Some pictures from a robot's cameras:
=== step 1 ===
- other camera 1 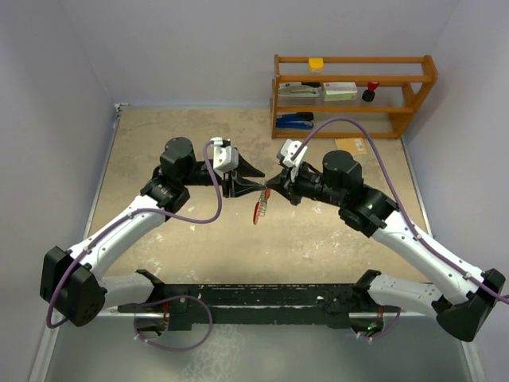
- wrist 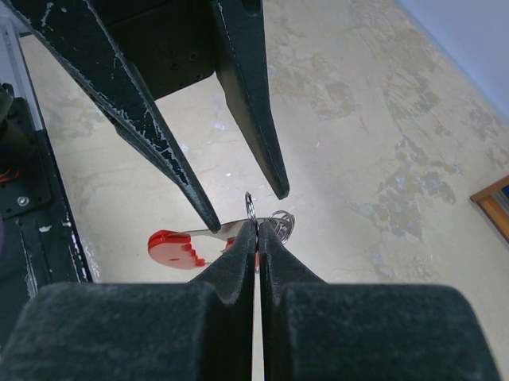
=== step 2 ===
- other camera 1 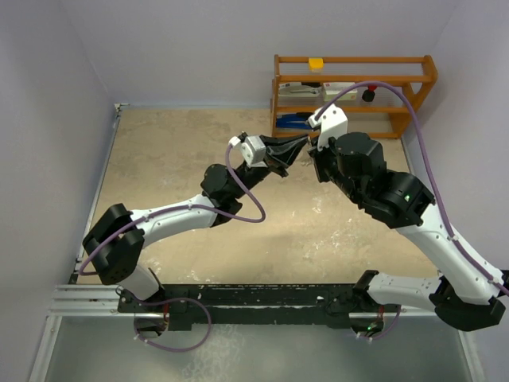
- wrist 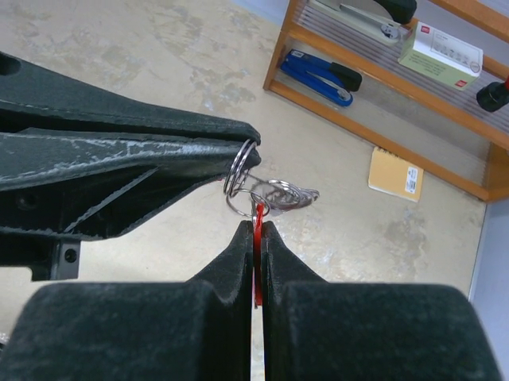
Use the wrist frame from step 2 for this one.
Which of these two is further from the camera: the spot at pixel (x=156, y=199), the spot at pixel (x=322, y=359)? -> The spot at pixel (x=156, y=199)
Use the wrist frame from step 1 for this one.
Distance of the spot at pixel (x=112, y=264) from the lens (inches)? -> About 16.4 in
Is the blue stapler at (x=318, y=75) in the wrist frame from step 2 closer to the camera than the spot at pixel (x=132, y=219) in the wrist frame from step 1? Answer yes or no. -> No
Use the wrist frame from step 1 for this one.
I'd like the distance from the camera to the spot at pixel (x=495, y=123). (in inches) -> About 21.2 in
